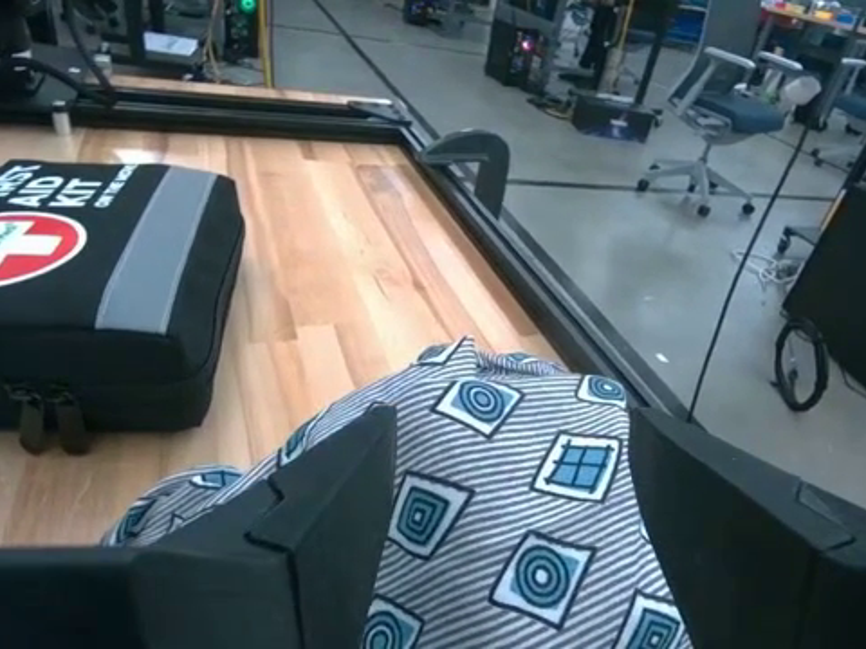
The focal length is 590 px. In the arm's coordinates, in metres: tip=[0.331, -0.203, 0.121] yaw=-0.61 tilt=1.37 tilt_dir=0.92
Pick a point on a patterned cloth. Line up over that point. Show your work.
Patterned cloth: pixel (518, 561)
Where the gripper would land: (496, 504)
Error right in the image ≈ 0.006 m
Error up in the image ≈ -0.008 m
Image right, in the arm's axes = (cos(yaw), sin(yaw)) = (cos(-0.61), sin(-0.61)) = (0.820, -0.573)
Image up, in the arm's axes = (-sin(yaw), cos(yaw)) = (0.573, 0.820)
Move = error right × image right + error up × image up = 0.006 × (0.820, -0.573) + (-0.008) × (0.573, 0.820) = (0.000, -0.010) m
Goal = tip + move = (0.331, -0.203) + (0.000, -0.010) = (0.331, -0.213) m
Distance to move = √(0.000² + (-0.010)²) = 0.010 m
Lined up before moving (within 0.02 m)? 0.010 < 0.02, so yes
